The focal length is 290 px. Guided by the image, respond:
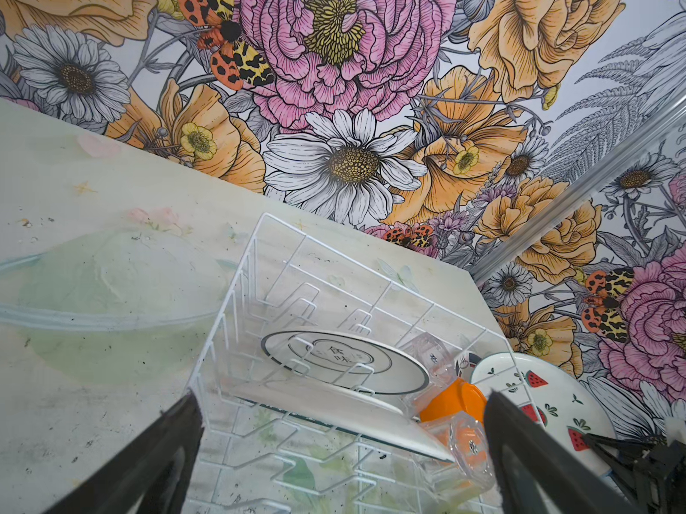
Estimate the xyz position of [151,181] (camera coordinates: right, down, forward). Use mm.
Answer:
(-296, -109, 446)

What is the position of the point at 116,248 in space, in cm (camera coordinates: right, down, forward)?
(-27.7, -1.0, 35.4)

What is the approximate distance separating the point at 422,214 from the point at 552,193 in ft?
1.189

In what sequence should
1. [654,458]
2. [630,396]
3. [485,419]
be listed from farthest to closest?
[630,396] > [654,458] > [485,419]

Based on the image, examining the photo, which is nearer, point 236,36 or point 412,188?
point 236,36

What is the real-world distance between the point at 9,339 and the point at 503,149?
803mm

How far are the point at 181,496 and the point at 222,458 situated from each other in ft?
0.803

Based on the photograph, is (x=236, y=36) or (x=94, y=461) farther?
(x=236, y=36)

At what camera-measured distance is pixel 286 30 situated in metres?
0.416

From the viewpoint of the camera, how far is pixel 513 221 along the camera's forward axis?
807 mm

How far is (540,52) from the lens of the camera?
1.650 ft

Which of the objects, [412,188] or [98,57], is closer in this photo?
[98,57]

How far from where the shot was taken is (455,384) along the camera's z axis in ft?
1.360

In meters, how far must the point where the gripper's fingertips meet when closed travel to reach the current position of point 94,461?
0.270

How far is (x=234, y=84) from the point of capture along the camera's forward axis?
0.452m

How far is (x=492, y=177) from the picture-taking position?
0.682 meters

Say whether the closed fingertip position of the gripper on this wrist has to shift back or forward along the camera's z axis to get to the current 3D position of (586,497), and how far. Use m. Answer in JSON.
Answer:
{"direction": "back", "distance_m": 0.036}

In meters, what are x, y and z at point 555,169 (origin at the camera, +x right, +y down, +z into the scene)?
(0.522, -0.201, 0.700)

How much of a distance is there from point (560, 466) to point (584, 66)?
728mm

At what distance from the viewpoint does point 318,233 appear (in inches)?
23.60

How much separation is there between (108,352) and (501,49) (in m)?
0.690

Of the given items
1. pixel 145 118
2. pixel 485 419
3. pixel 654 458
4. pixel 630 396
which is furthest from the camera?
pixel 630 396

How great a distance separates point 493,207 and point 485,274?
24.2cm

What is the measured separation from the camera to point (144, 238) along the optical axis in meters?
0.382

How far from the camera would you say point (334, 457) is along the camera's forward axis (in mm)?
342

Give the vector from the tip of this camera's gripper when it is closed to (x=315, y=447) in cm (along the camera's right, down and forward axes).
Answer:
(-3.1, 15.6, 24.3)

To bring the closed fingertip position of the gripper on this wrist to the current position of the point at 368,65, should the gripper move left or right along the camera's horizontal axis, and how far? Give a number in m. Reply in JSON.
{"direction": "right", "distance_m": 0.043}
